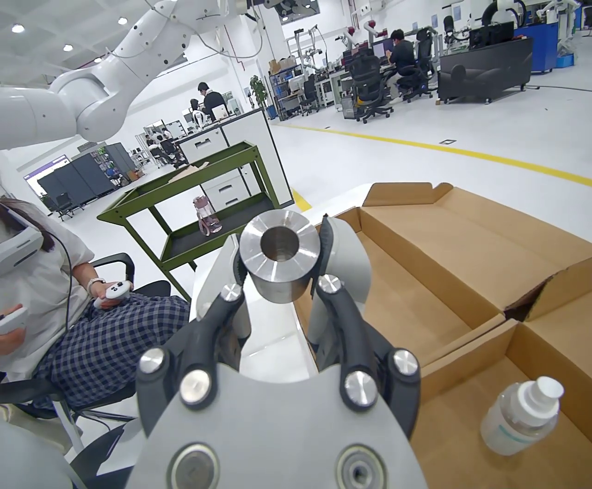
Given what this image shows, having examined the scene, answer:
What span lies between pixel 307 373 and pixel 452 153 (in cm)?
233.6

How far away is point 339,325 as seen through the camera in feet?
0.246

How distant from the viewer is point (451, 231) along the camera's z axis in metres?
0.382

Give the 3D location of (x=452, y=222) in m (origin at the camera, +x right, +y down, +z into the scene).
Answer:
(0.330, -0.024, 0.421)

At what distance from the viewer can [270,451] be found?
0.151ft

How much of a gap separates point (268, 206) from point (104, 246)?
2.801 metres

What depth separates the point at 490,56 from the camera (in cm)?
235.0

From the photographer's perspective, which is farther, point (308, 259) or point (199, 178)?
point (199, 178)

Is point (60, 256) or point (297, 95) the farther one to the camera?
point (297, 95)

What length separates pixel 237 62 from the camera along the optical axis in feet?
17.668

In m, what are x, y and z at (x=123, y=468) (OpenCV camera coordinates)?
(-0.375, 0.543, 0.457)

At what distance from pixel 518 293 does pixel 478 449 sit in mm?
175

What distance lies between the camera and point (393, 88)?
3.913 meters

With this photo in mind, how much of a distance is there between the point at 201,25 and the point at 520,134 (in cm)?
265.2

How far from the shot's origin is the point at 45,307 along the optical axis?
516 mm

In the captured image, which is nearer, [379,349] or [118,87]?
[379,349]

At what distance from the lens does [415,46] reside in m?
3.442

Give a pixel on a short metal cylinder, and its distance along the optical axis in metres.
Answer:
(278,278), 0.101 metres

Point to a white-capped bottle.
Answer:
(520, 417)
